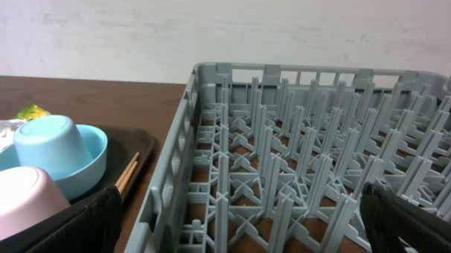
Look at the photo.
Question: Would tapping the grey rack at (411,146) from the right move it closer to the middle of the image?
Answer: yes

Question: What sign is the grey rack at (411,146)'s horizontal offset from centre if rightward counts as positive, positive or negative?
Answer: positive

